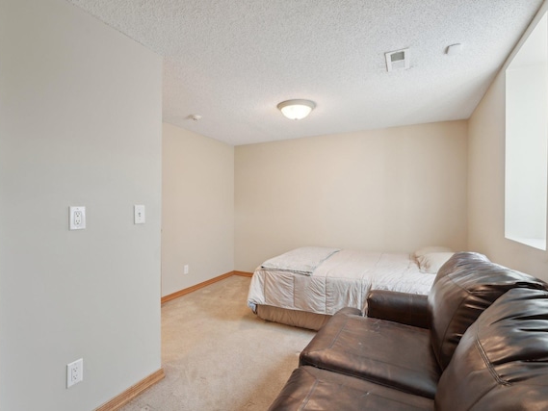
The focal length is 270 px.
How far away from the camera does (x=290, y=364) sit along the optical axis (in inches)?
85.8

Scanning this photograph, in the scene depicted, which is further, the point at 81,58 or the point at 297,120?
the point at 297,120

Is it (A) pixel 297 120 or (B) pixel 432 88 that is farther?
(A) pixel 297 120

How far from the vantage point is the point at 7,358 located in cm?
119

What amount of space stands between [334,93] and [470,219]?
2310 mm

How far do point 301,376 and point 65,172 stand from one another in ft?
5.09

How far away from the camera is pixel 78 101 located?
148cm

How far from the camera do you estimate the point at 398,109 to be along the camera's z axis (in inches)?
126

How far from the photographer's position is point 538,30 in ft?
5.47

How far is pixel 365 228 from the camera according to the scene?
4.12 meters

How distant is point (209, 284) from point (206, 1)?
3.77 metres

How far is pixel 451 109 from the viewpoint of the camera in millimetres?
3205

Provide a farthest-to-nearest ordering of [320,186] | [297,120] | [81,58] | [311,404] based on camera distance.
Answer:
[320,186], [297,120], [81,58], [311,404]

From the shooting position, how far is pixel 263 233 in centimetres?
482

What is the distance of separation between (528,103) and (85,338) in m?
3.33

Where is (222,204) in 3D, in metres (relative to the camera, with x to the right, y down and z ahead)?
(-0.90, -0.02, 4.77)

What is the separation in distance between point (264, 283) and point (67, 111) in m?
2.24

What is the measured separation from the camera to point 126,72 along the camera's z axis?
175cm

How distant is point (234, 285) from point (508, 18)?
410 cm

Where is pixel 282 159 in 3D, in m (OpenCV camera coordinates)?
(0.14, -0.78, 4.66)

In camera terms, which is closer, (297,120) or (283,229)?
(297,120)

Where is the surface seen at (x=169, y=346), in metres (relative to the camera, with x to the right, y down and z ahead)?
(-0.94, 1.26, 2.42)

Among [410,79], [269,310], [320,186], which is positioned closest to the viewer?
[410,79]
